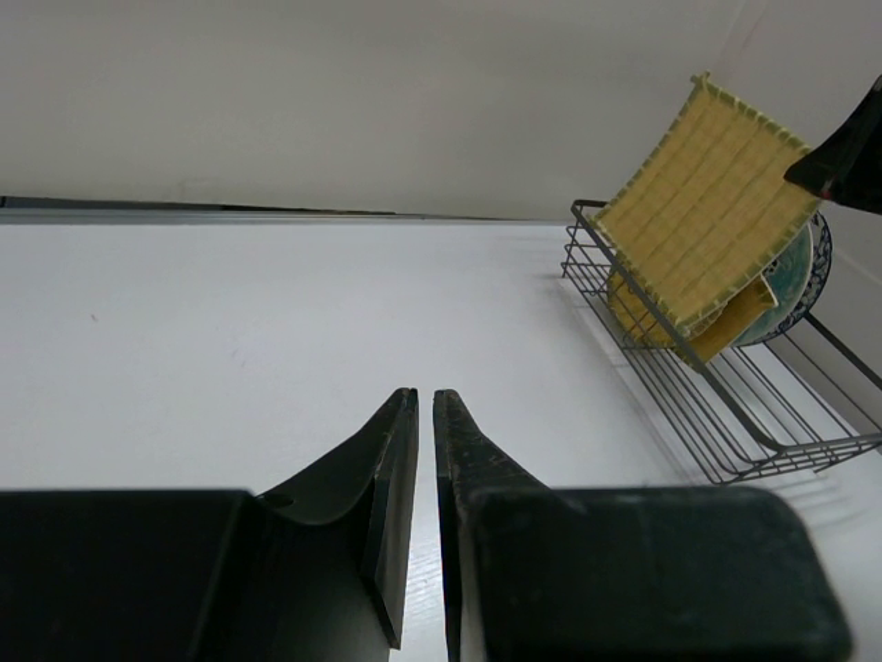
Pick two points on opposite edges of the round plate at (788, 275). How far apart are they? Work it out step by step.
Real size ≈ 14.1 cm
Opposite edges: (753, 343), (810, 229)
Apparent size = √((810 − 753)² + (343 − 229)²) = 127 px
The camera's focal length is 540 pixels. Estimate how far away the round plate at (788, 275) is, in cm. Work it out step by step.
Depth = focal length × real size / apparent size = 540 × 14.1 / 127 = 60.0 cm
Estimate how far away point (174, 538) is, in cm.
3.3
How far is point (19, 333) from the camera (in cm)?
46.9
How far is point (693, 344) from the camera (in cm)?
65.3
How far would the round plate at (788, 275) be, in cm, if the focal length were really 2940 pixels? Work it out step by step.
Depth = focal length × real size / apparent size = 2940 × 14.1 / 127 = 326.4 cm
